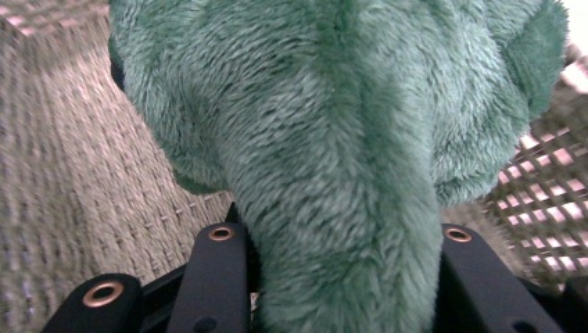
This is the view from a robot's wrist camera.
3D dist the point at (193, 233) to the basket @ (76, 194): 3.5 in
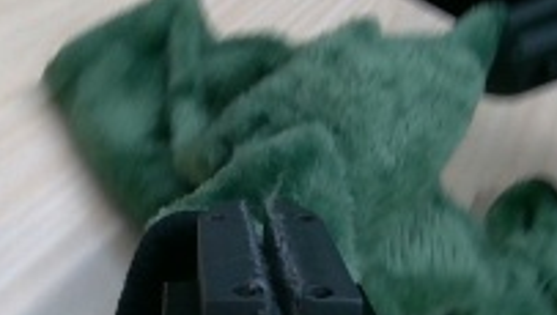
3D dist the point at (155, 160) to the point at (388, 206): 3.4 in
